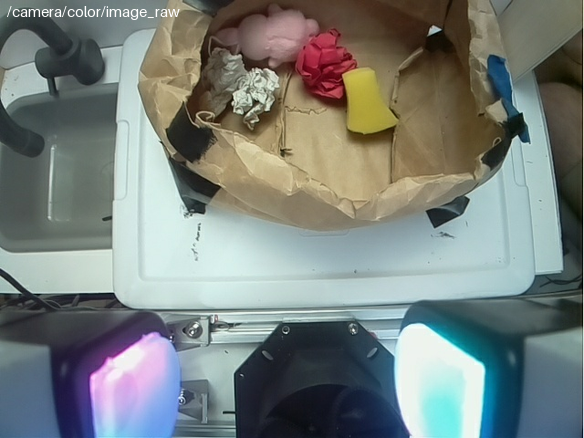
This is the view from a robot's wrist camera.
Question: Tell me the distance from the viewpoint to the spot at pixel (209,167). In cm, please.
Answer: 18.2 centimetres

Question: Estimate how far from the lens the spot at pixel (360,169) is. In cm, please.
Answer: 28.7 centimetres

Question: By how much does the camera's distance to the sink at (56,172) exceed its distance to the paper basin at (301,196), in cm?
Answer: 22.3 centimetres

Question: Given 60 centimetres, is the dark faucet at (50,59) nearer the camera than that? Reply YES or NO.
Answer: YES

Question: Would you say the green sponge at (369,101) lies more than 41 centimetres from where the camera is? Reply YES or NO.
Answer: NO

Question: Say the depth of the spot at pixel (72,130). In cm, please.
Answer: 39.1 centimetres

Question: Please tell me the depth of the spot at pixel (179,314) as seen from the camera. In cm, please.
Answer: 28.9 centimetres

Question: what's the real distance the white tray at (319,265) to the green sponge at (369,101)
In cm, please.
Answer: 15.4 centimetres

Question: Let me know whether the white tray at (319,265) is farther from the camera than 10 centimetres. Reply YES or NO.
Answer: YES

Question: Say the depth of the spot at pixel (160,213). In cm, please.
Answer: 29.7 centimetres

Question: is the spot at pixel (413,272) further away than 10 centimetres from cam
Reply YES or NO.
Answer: YES

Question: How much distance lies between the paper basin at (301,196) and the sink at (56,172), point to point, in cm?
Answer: 39.2 centimetres

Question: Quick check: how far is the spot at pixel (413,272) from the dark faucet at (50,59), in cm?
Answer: 43.4 centimetres

